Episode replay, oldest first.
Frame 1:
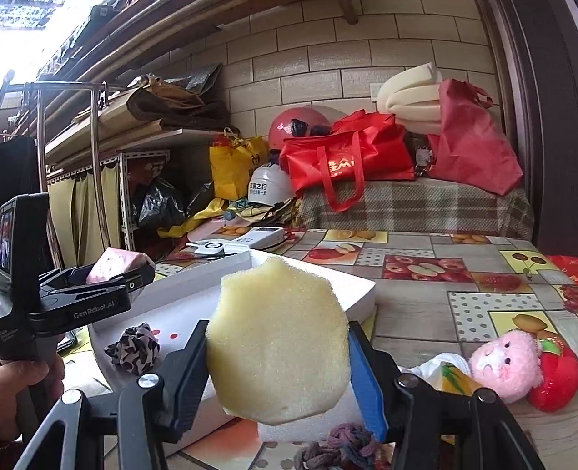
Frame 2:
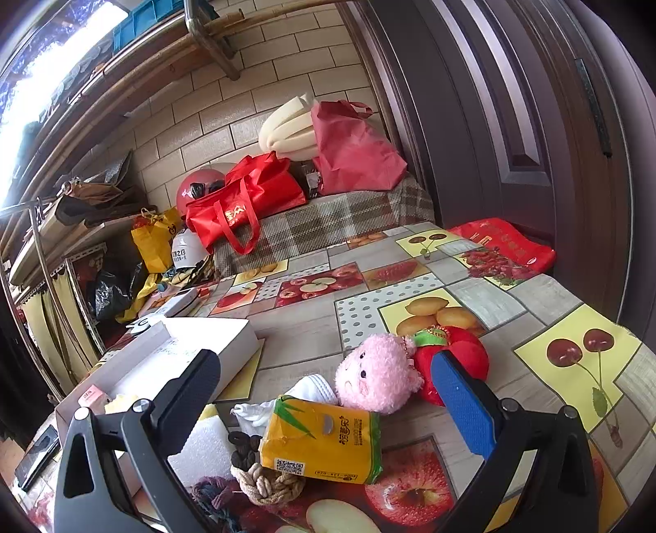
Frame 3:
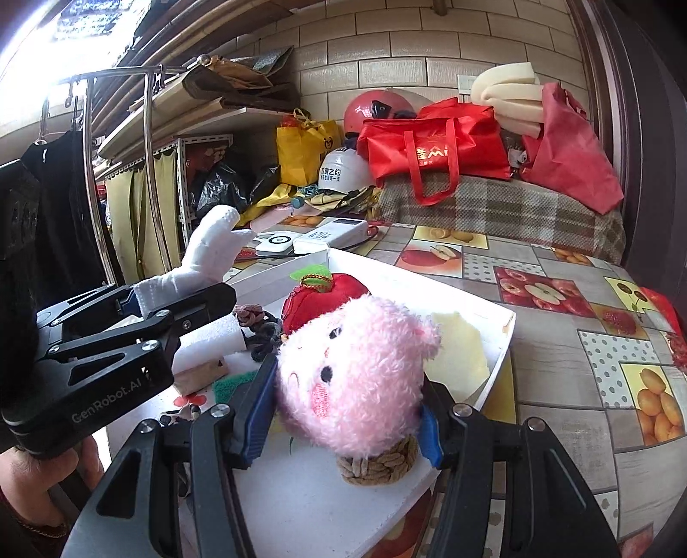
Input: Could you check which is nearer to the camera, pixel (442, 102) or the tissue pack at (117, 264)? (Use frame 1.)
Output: The tissue pack at (117, 264) is nearer.
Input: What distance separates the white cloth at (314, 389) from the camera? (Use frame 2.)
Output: The camera is 18.5 cm from the white cloth at (314, 389).
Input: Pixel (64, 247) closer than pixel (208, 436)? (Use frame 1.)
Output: No
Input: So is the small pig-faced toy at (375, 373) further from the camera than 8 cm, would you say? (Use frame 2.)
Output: Yes
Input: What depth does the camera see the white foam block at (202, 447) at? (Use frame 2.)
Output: Depth: 14.0 cm.
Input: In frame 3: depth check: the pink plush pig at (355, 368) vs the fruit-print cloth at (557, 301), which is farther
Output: The more distant is the fruit-print cloth.
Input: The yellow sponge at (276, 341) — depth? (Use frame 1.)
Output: 10.0 cm.
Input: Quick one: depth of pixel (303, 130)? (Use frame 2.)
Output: 74.3 cm.
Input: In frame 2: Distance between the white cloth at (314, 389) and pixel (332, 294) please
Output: About 23.7 cm apart.
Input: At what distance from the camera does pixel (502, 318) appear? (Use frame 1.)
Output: Maybe 27.5 cm.
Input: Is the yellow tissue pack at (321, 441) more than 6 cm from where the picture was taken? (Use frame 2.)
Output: Yes
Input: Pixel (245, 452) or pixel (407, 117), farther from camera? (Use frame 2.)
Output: I think pixel (407, 117).
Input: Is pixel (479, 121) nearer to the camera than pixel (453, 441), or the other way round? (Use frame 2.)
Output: It's pixel (453, 441).
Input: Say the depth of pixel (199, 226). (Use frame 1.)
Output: It's 113.2 cm away.
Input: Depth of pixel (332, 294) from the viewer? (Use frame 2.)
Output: Roughly 41.3 cm.
